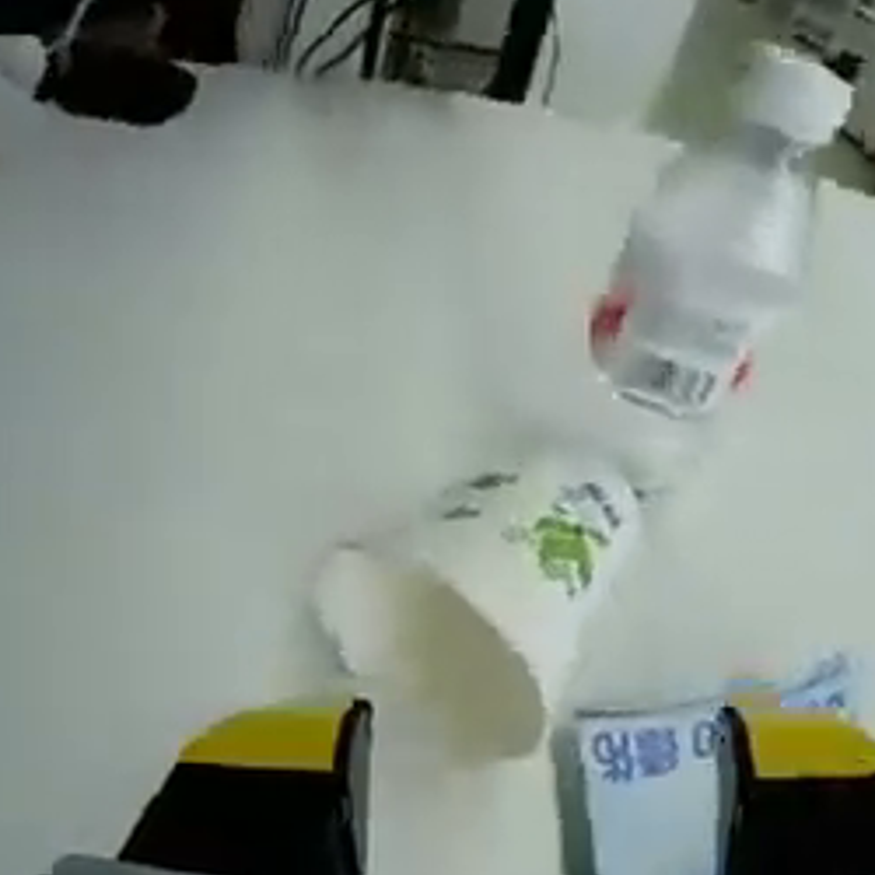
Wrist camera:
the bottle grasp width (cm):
5.2
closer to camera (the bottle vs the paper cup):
paper cup
